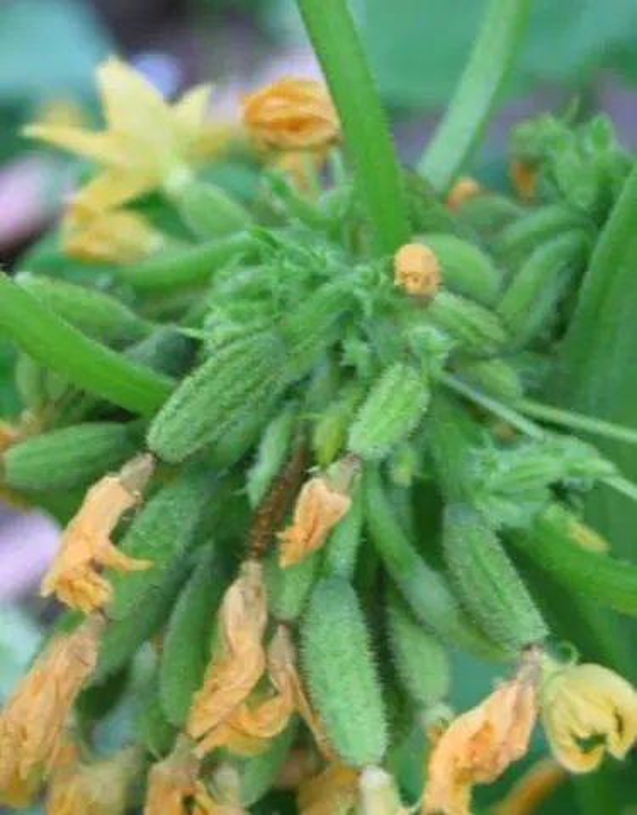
The true length of the wilted yellow flower at x=231, y=657, not its pixel size, is 42 millimeters.
The true length of the young green cucumber at x=418, y=574, not its pixel size, is 48 millimeters.
Judging by eye, the wilted yellow flower at x=231, y=657 is 589 millimeters from the camera.
